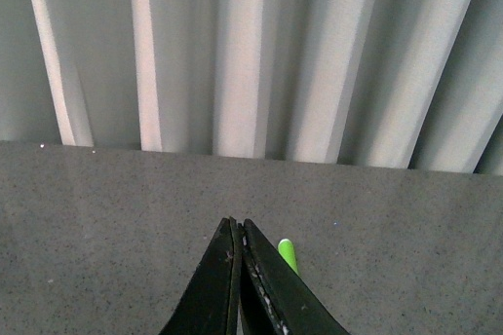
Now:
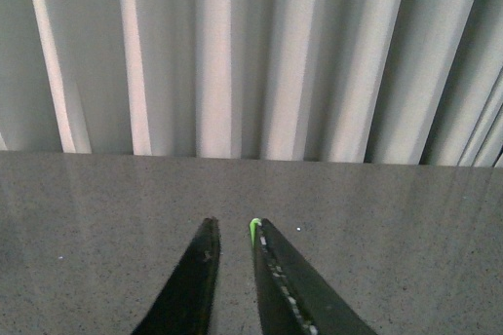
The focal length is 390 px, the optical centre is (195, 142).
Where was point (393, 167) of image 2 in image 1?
[444, 176]
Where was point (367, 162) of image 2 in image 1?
[411, 168]
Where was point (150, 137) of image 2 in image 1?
[161, 131]
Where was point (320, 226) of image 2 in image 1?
[362, 250]
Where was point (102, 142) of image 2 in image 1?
[106, 133]
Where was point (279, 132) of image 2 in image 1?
[311, 131]
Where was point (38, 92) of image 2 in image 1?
[34, 75]
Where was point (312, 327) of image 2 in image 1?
on the gripper
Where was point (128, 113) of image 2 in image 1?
[136, 102]
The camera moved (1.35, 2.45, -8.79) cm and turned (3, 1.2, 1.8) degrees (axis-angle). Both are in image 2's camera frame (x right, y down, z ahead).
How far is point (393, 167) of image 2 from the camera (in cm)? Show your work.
In image 1: (444, 176)
Lens distortion: small
Without the rotation = (444, 176) rotated by (-3, -1.2, -1.8) degrees = (435, 188)
Disparity in x = 435 - 393 = 42 px
Pixels from centre = 435 - 195 = 240 px
Depth = (focal length × move right - pixels from centre × move ahead) / disparity = (390 × 1.35 - 240 × (-8.79)) / 42 = (526.5 - (-2109.6)) / 42 = 2636.1 / 42 = 62.8 cm
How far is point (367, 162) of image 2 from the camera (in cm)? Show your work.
In image 1: (411, 168)
Lens distortion: small
Without the rotation = (411, 168) rotated by (-3, -1.2, -1.8) degrees = (402, 182)
Disparity in x = 402 - 367 = 35 px
Pixels from centre = 402 - 195 = 207 px
Depth = (focal length × move right - pixels from centre × move ahead) / disparity = (390 × 1.35 - 207 × (-8.79)) / 35 = (526.5 - (-1819.53)) / 35 = 2346.03 / 35 = 67.0 cm
